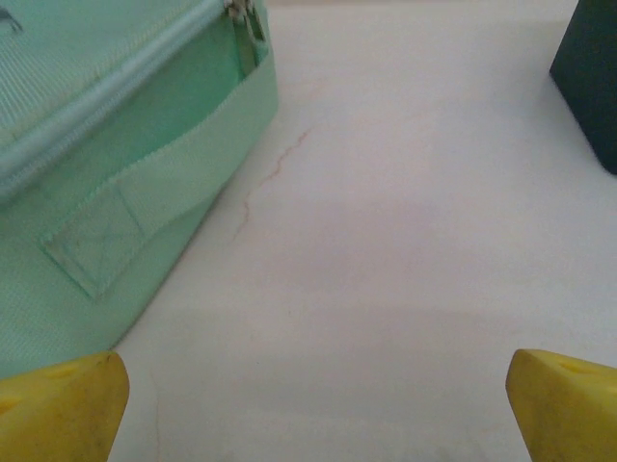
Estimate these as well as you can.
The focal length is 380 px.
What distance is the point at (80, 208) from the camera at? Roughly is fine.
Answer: Roughly 12 centimetres
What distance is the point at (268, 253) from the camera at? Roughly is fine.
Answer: Roughly 18 centimetres
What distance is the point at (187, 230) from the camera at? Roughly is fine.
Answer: Roughly 18 centimetres
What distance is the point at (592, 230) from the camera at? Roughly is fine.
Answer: Roughly 18 centimetres
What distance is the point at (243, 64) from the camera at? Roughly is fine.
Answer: Roughly 20 centimetres
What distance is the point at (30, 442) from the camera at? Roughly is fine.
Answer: Roughly 6 centimetres
